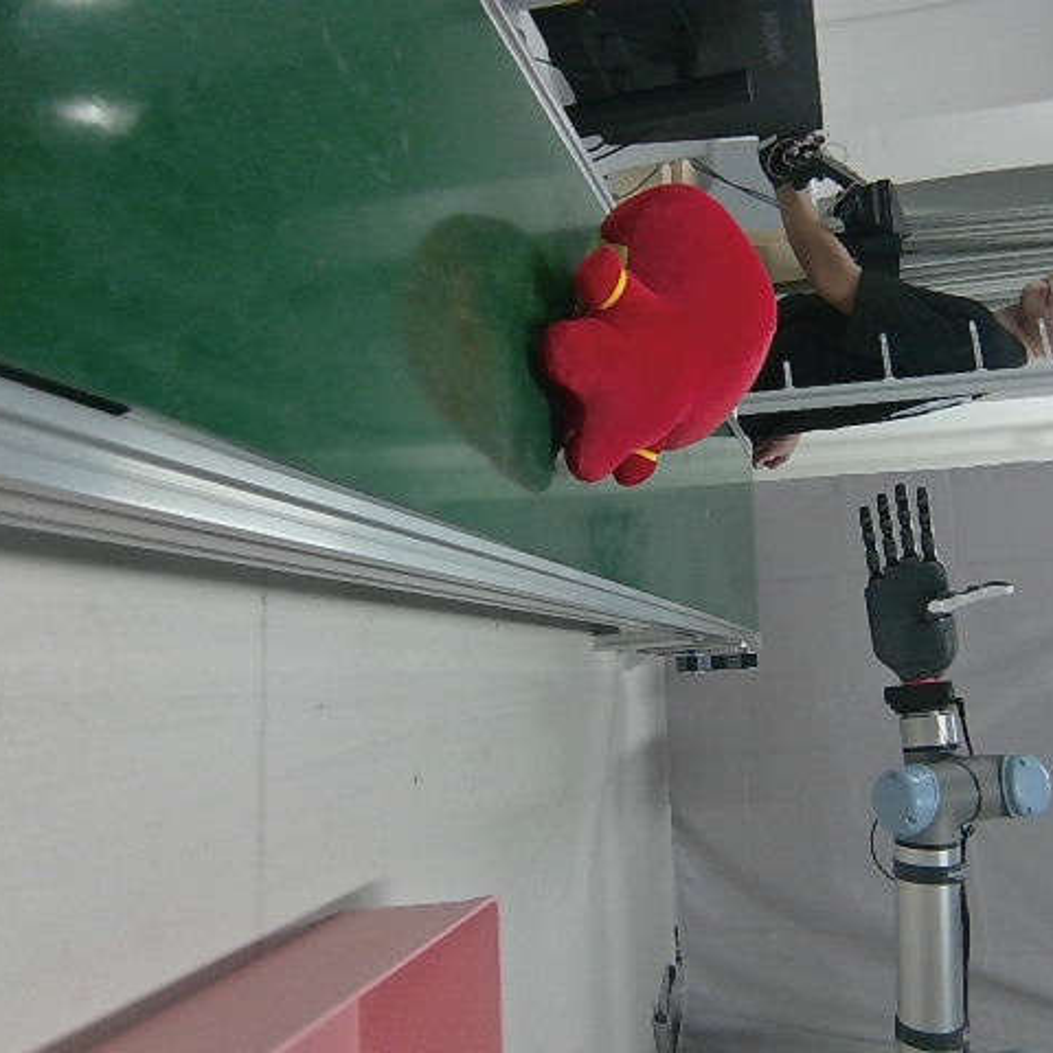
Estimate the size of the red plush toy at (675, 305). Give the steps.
Actual size ≈ 16.5 cm
Edge pixels: (588, 480), (724, 209)
Apparent size = √((724 − 588)² + (480 − 209)²) = 303 px
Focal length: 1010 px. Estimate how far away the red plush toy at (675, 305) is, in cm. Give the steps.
Distance from the camera = focal length × actual size / apparent size = 1010 × 16.5 / 303 = 55.0 cm
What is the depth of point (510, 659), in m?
1.014
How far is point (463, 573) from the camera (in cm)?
40.2
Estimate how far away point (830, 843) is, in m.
1.658
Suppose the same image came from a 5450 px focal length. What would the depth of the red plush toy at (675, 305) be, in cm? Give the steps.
Distance from the camera = focal length × actual size / apparent size = 5450 × 16.5 / 303 = 296.8 cm
